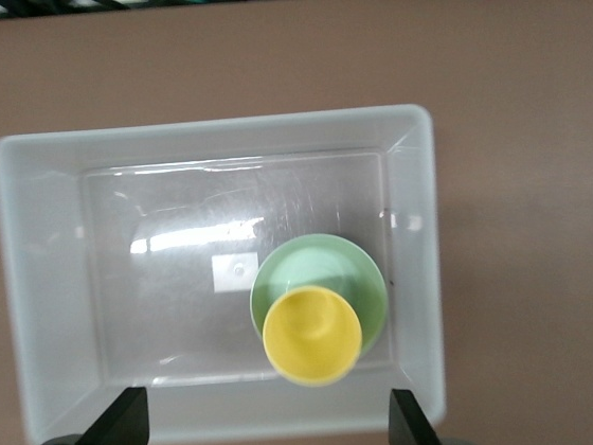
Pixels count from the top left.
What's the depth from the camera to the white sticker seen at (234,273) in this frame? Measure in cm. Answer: 40.3 cm
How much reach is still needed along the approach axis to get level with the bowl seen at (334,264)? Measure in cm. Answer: 21.6 cm
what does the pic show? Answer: A whitish plastic bin holding a green bowl-like container and a smaller yellow one, seen from above with gripper fingers at the bottom.
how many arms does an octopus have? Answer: Eight arms
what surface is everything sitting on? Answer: A plain brown, flat surface.
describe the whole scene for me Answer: A whitish, see-through plastic bin sits on a plain brown surface, with a round green container and a smaller yellow one overlapping inside it. The rest of the bin is empty apart from a white square patch on its bottom. Two dark gripper fingers show at the lower edge of the view.
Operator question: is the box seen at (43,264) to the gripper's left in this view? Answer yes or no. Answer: Yes
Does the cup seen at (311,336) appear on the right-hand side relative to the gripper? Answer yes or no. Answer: Yes
